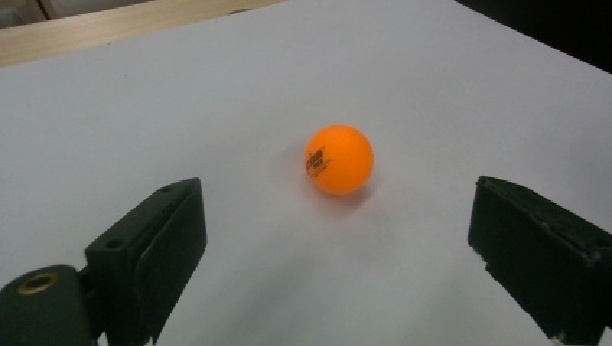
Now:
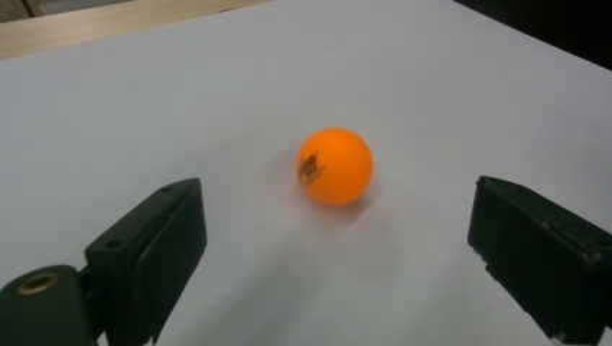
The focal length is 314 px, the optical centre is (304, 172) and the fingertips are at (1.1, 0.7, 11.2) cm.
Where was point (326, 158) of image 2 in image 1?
[331, 153]
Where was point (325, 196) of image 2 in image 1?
[330, 187]
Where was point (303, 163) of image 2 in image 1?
[311, 157]
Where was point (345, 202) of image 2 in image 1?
[348, 192]
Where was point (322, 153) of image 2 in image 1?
[328, 148]
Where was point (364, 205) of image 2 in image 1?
[365, 195]
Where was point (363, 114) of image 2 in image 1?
[366, 112]
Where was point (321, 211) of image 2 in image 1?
[326, 200]
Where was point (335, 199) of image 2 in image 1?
[339, 190]
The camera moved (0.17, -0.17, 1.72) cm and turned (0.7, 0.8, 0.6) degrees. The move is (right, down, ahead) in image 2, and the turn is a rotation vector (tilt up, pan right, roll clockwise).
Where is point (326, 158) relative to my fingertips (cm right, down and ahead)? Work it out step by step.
In image 1: (331, 153)
Lens distortion: small
Without the rotation = (331, 153) rotated by (-0.7, -0.8, -0.6) degrees = (326, 157)
Parallax in y = 157 - 158 = -1 px, too small to triangulate
Depth: about 14.6 cm
Right of the camera = (x - centre x) * depth / focal length = (326 - 304) * 14.6 / 314 = 1.0 cm
Down from the camera = (y - centre y) * depth / focal length = (158 - 172) * 14.6 / 314 = -0.7 cm
From the fingertips = (right, down, depth) - fingertips = (1.0, -0.7, 14.6) - (1.1, 0.7, 11.2) = (-0.1, -1.4, 3.4) cm
Between the fingers? no
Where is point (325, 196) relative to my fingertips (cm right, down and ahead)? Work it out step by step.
In image 1: (330, 187)
Lens distortion: small
Without the rotation = (330, 187) rotated by (-0.7, -0.8, -0.6) degrees = (326, 191)
Parallax in y = 191 - 196 = -5 px, too small to triangulate
Depth: about 15.3 cm
Right of the camera = (x - centre x) * depth / focal length = (325 - 304) * 15.3 / 314 = 1.0 cm
Down from the camera = (y - centre y) * depth / focal length = (196 - 172) * 15.3 / 314 = 1.2 cm
From the fingertips = (right, down, depth) - fingertips = (1.0, 1.2, 15.3) - (1.1, 0.7, 11.2) = (-0.1, 0.5, 4.1) cm
Between the fingers? no
